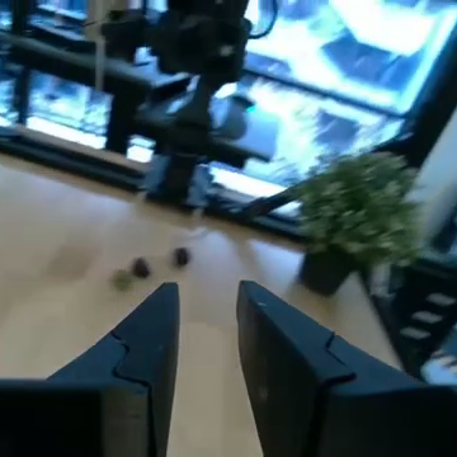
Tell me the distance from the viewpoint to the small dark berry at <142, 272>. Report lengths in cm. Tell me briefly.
Estimated at 54.6 cm.
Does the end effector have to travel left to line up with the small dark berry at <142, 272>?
Yes
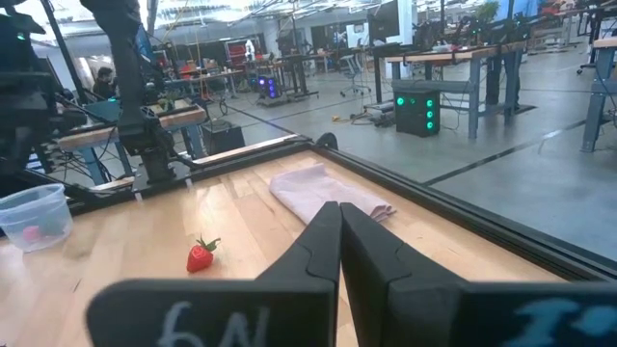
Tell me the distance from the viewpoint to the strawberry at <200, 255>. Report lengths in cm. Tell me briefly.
Estimated at 40.7 cm.
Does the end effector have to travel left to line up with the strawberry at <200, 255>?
Yes
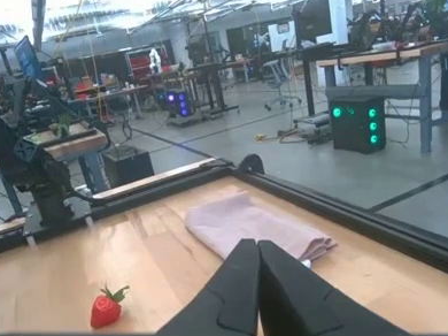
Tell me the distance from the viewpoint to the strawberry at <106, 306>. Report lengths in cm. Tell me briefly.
Estimated at 40.9 cm.
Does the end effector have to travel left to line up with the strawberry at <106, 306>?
Yes
